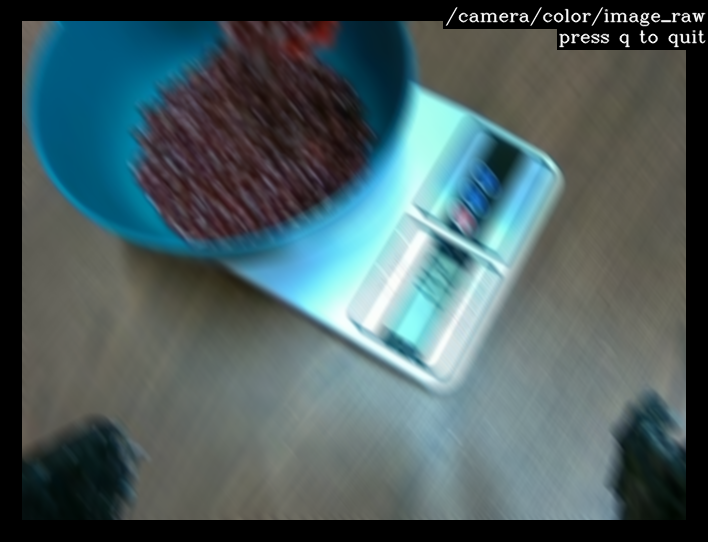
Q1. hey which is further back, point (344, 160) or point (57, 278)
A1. point (57, 278)

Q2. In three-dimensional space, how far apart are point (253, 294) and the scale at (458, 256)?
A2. 11.9 centimeters

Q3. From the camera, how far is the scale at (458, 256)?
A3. 28.1 centimeters

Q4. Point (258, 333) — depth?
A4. 29.3 centimeters

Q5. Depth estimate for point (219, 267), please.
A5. 30.8 centimeters

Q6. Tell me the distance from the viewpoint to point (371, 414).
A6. 27.6 centimeters

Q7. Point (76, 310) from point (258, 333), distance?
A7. 10.8 centimeters

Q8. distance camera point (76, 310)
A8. 30.5 centimeters

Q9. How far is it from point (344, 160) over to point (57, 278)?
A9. 18.6 centimeters

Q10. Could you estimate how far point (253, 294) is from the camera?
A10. 30.1 centimeters

